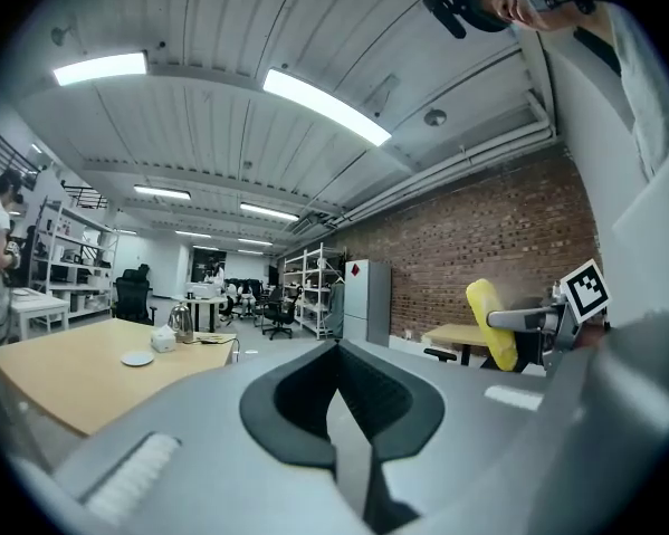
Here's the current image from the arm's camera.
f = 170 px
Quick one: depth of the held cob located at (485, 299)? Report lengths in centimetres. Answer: It's 21.6 cm away.
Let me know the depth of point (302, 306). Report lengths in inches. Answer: Its depth is about 154.3 in.
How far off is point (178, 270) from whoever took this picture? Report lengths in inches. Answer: Approximately 168.4 in.
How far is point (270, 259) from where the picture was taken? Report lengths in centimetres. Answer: About 577.5 cm.
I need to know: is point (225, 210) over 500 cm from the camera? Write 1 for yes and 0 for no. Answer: 0
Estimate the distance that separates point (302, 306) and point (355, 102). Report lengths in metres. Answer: About 3.844 m, straight-line.
